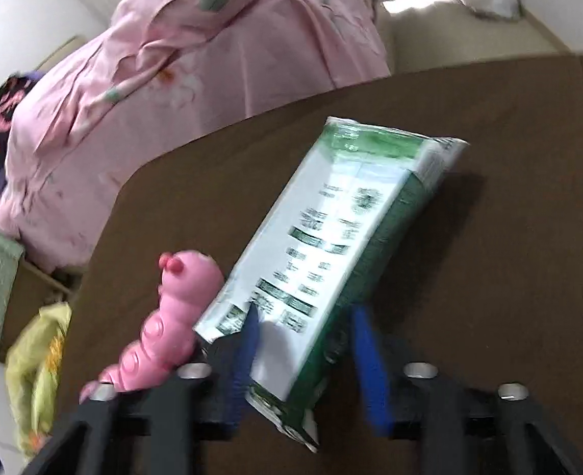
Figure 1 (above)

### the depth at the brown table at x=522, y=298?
approximately 4.4 inches

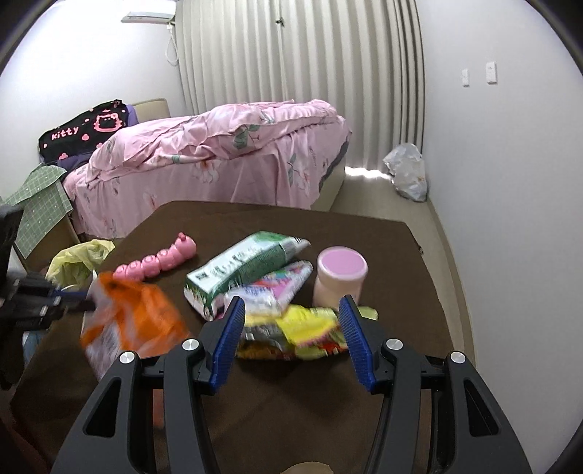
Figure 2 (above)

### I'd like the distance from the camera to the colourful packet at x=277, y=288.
approximately 8.5 inches

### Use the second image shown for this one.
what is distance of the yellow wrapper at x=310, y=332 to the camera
approximately 5.8 inches

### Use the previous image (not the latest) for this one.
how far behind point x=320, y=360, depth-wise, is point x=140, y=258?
approximately 4.9 inches

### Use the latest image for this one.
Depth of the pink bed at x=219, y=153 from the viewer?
approximately 19.9 inches

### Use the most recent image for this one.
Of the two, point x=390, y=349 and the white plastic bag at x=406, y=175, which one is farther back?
the white plastic bag at x=406, y=175

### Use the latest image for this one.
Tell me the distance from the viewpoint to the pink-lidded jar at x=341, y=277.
approximately 8.1 inches

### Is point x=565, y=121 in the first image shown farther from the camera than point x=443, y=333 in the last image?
no

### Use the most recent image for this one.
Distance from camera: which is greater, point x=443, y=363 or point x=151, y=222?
point x=151, y=222

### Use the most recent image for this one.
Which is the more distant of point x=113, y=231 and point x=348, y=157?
point x=348, y=157

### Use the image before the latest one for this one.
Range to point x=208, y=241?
approximately 8.3 inches

